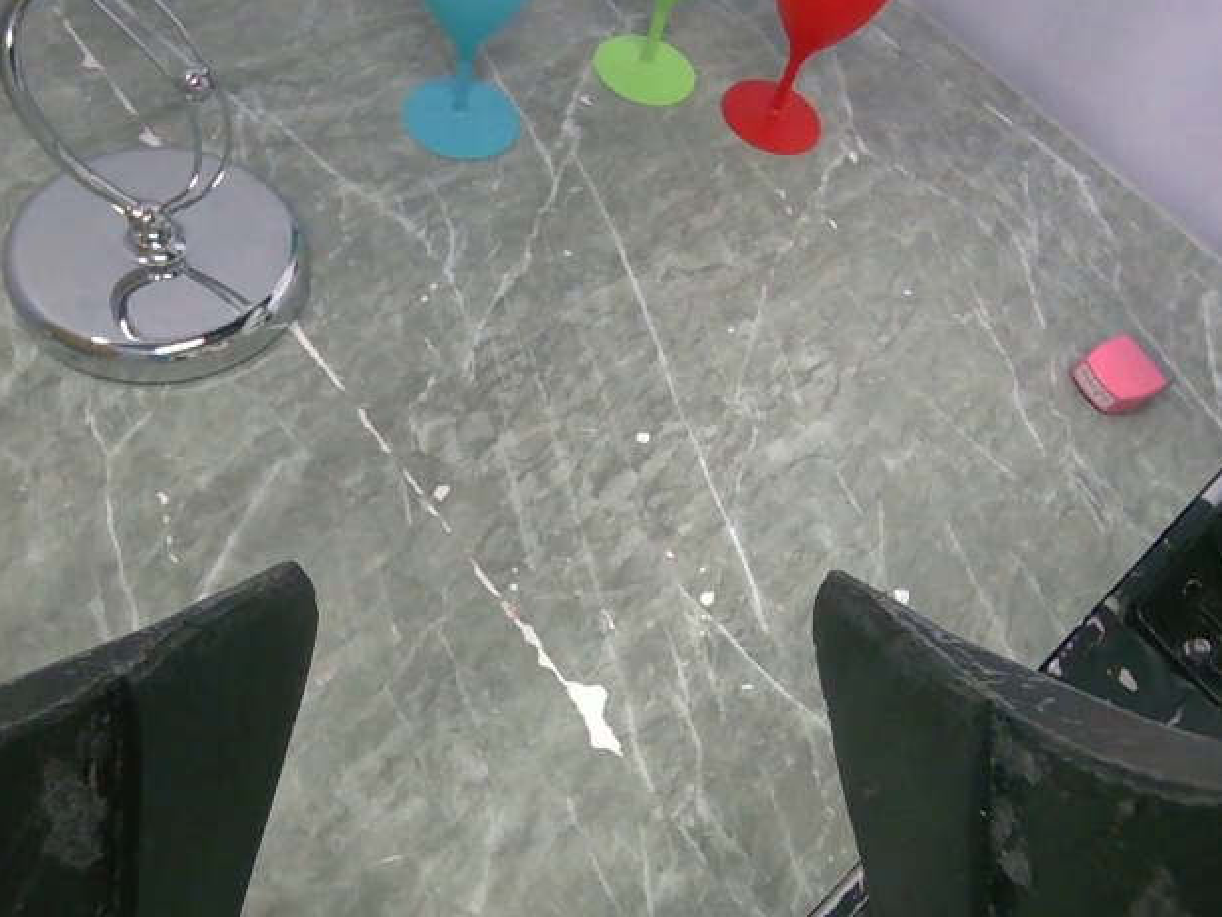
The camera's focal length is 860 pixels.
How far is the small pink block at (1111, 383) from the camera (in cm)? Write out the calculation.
Physical size ≈ 4.6 cm
Edges: (1090, 402), (1145, 356)
Size in the image = √((1145 − 1090)² + (402 − 356)²) = 72 px
Depth = focal length × physical size / size in the image = 860 × 4.6 / 72 = 54.9 cm
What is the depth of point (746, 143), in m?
0.595
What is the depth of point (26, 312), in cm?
41.2
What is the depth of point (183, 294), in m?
0.427
